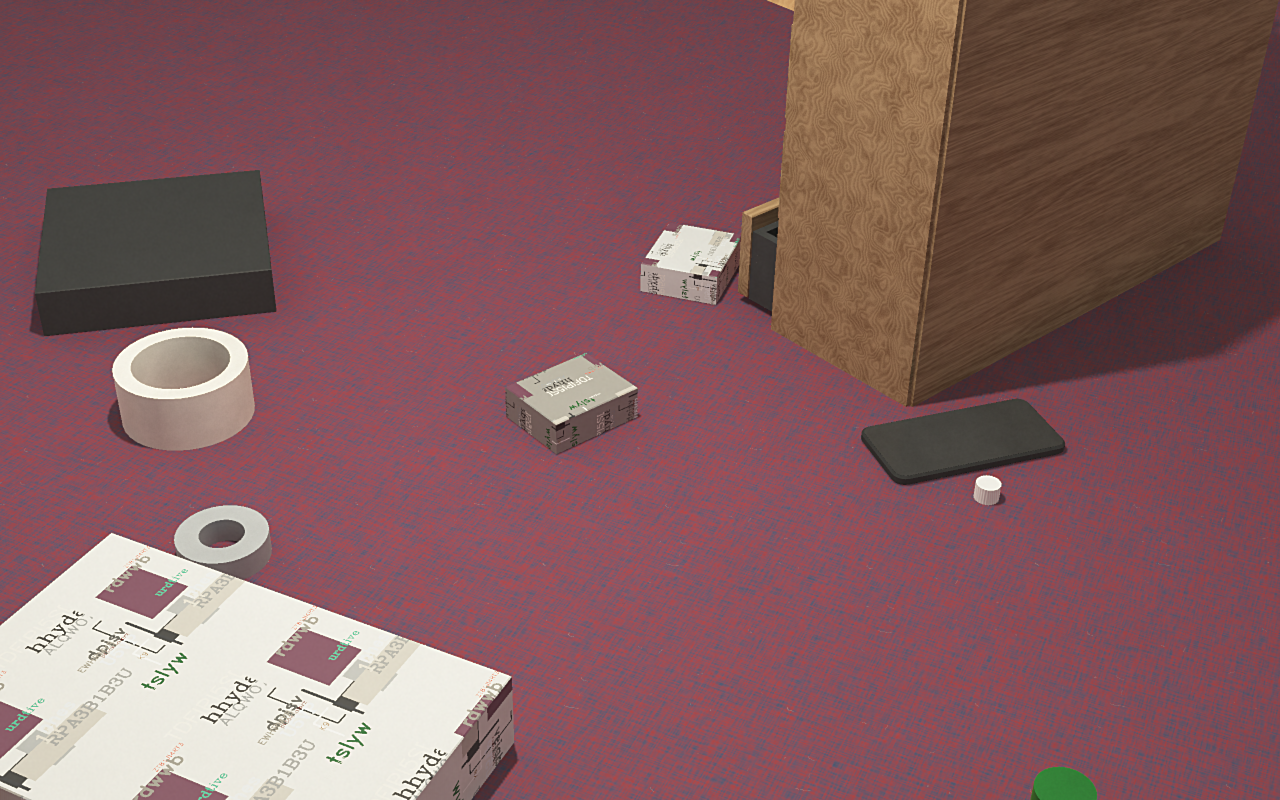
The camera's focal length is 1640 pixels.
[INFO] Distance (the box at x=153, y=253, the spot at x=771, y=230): 0.54 m
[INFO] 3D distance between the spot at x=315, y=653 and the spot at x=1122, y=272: 0.84 m
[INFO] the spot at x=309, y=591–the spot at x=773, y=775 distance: 0.35 m
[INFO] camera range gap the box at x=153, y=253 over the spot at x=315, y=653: 0.43 m
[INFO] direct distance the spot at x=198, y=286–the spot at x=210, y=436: 0.19 m
